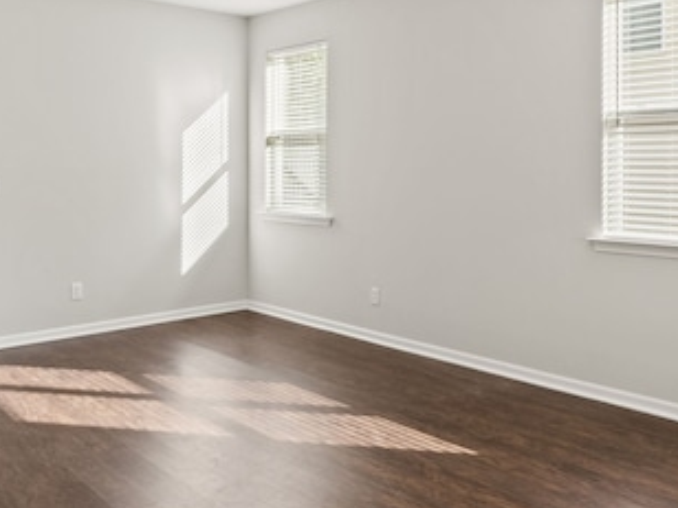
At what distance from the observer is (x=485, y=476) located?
3099 mm

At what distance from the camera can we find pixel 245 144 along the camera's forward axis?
6.55 metres

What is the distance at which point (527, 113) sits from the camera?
4184 mm

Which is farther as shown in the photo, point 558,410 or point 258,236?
point 258,236

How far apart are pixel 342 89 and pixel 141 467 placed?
3178 millimetres

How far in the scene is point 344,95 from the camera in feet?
18.0

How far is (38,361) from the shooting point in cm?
504

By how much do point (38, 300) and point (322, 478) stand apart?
10.7 feet

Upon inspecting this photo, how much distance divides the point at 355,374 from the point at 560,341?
1248 mm

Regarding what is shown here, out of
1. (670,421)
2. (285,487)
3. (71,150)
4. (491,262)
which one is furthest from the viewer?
(71,150)

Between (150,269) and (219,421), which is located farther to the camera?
(150,269)

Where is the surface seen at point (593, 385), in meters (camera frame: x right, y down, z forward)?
(1.39, 0.71, 4.01)

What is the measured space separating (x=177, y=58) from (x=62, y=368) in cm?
260

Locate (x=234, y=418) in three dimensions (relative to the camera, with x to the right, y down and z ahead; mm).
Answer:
(-508, 811, 3866)

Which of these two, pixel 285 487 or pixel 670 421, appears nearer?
pixel 285 487

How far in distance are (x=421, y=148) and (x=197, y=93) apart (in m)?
2.24

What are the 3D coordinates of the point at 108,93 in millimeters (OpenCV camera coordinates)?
(-1729, -1233, 5693)

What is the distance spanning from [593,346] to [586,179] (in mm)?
915

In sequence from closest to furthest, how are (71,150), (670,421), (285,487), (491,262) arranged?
(285,487)
(670,421)
(491,262)
(71,150)

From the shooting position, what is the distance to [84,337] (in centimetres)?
571

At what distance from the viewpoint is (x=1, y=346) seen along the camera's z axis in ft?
17.8

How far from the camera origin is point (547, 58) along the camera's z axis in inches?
159

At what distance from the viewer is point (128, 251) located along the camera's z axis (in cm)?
595
